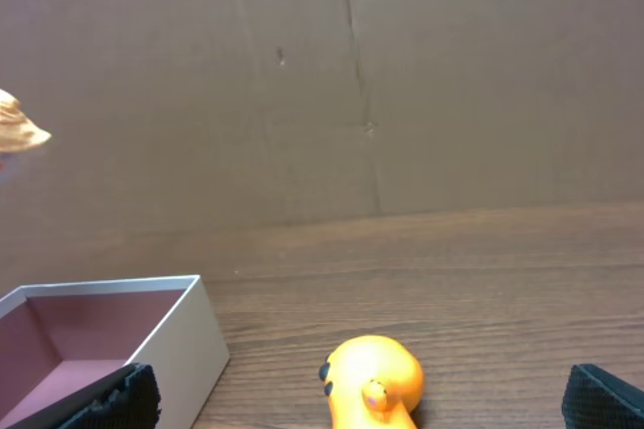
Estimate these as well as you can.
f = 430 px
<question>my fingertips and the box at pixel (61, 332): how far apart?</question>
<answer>42.9 centimeters</answer>
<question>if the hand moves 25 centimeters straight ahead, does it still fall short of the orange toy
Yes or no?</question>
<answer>no</answer>
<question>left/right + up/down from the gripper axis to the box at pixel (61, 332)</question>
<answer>left 28.4 centimeters, down 18.8 centimeters</answer>
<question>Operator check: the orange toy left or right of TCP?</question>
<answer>right</answer>
